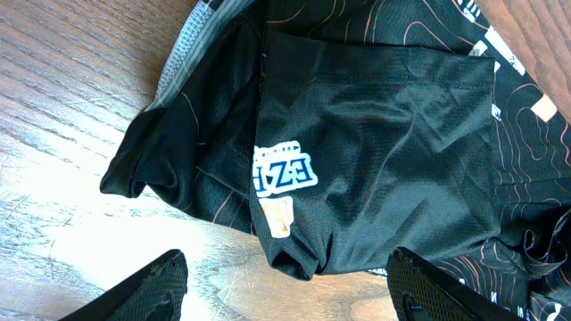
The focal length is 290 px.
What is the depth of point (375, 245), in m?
0.158
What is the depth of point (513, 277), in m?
0.281
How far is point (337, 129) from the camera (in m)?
0.141
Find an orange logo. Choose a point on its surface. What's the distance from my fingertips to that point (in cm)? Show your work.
Where the fingertips would meet: at (284, 263), depth ≈ 9.5 cm
Orange logo: at (278, 217), depth ≈ 13.3 cm
Ahead = object depth - fingertip depth = 13.3 - 9.5 = 3.8 cm
Right of the fingertips ≈ -0.3 cm
Down from the fingertips ≈ -0.8 cm
Total distance = √(ahead² + right² + down²) = √(3.8² + (-0.3)² + (-0.8)²) = 3.9 cm
